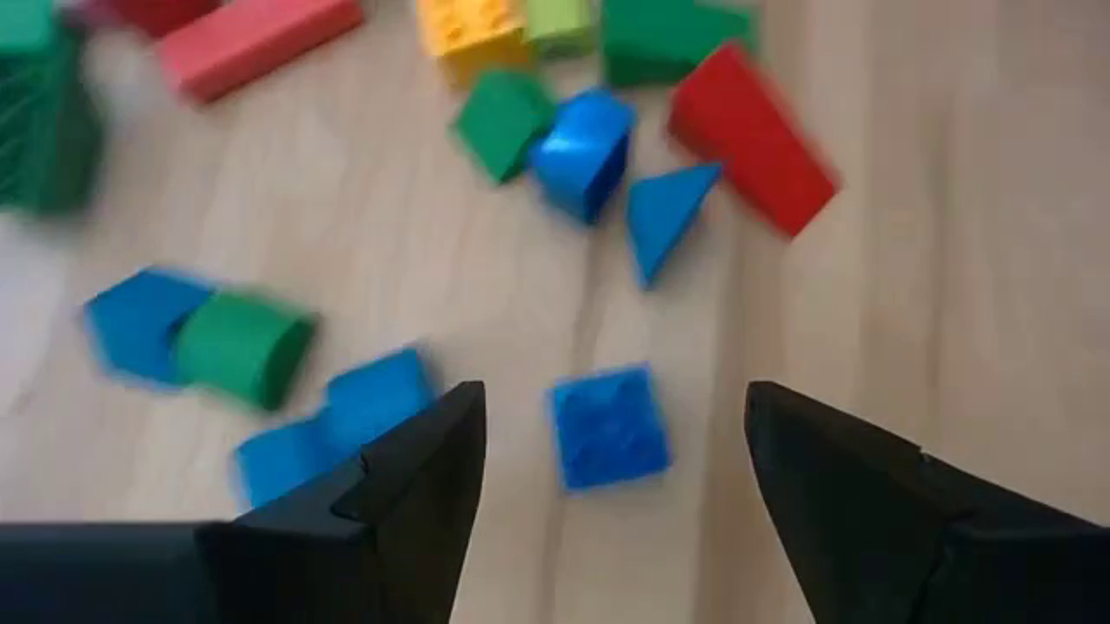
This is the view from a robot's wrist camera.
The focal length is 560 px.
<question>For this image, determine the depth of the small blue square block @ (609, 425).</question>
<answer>6.7 in.</answer>
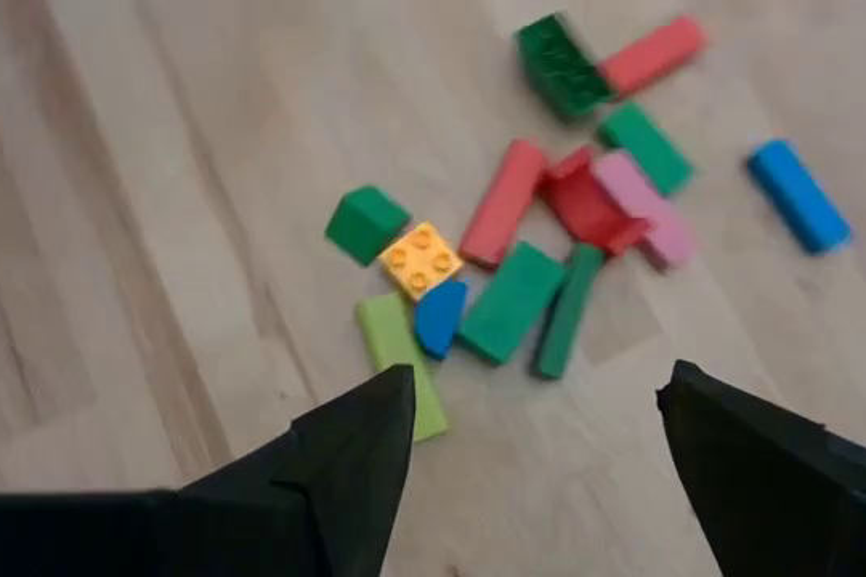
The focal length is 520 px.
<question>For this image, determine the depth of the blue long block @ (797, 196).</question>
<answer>12.5 in.</answer>
